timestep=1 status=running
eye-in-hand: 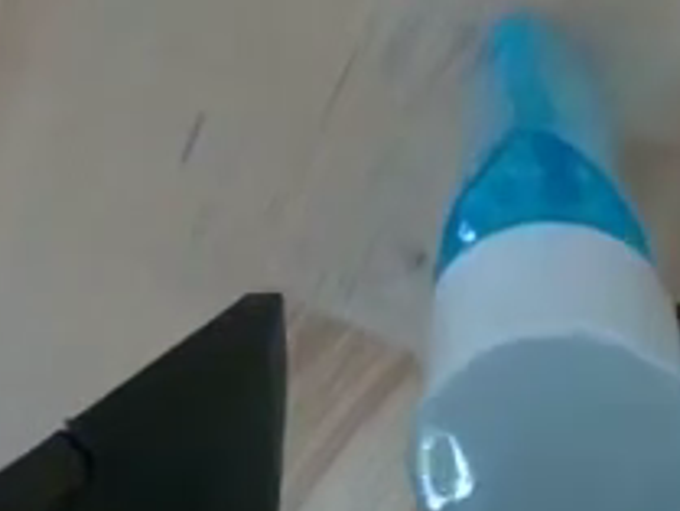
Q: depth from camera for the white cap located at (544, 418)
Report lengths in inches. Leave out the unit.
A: 3.0
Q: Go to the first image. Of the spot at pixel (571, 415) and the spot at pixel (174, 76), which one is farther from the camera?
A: spot at pixel (174, 76)
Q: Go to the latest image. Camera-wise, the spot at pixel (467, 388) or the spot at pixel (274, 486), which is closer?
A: spot at pixel (467, 388)
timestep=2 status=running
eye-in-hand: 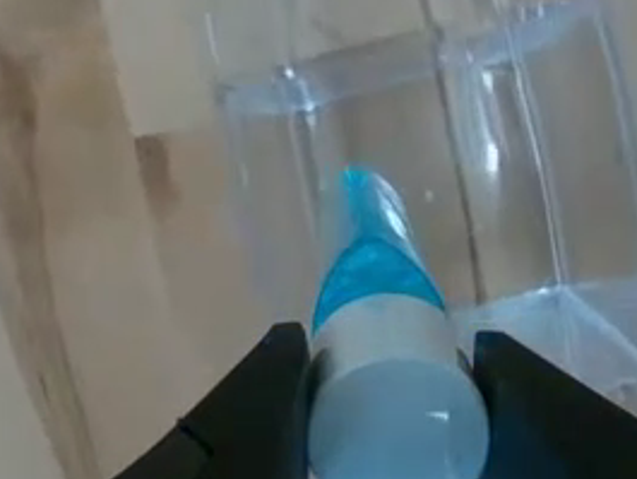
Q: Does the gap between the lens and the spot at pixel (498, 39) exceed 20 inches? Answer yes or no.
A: No.
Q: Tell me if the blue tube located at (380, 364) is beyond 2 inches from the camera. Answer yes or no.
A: Yes.
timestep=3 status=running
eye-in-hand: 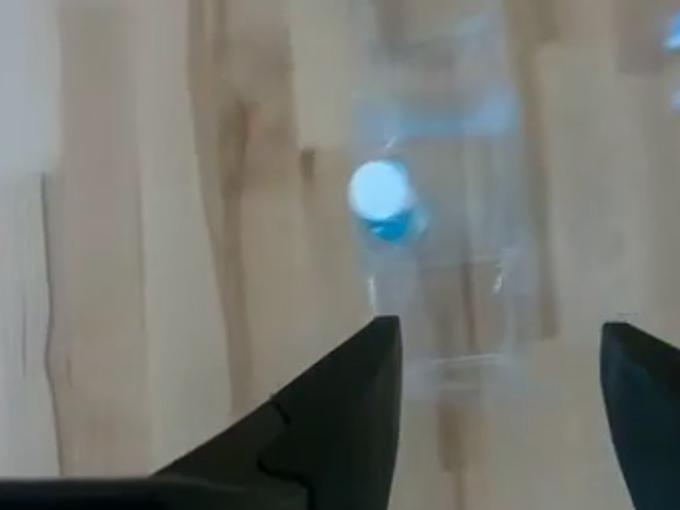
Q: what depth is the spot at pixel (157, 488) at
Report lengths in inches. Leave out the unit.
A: 1.5
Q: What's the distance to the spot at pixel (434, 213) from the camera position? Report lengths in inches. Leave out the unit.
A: 14.0
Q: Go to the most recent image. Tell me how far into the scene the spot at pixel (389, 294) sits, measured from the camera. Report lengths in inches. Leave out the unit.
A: 14.2
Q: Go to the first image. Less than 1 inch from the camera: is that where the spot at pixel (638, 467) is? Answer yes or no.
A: No.
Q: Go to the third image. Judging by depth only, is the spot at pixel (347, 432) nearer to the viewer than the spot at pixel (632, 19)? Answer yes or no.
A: Yes.
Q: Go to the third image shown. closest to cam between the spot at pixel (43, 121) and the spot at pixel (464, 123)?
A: spot at pixel (464, 123)
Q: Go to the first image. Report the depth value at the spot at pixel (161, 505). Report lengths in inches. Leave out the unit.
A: 2.7
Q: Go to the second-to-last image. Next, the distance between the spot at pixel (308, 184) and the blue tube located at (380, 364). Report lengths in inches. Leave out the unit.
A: 5.5
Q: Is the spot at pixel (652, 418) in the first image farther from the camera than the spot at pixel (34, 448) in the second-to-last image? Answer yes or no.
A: No.
